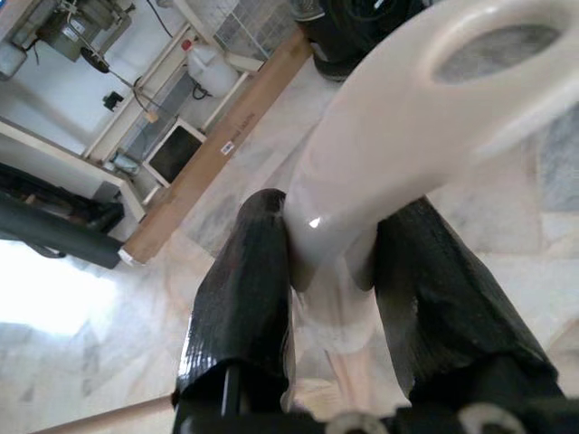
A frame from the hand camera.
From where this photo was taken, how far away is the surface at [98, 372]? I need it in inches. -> 48.6
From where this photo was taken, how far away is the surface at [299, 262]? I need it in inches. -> 2.9
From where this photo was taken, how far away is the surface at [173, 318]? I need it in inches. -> 44.4
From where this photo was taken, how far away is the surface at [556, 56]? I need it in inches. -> 2.8
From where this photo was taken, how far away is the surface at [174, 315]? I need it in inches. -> 44.6
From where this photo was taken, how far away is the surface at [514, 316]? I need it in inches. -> 3.1
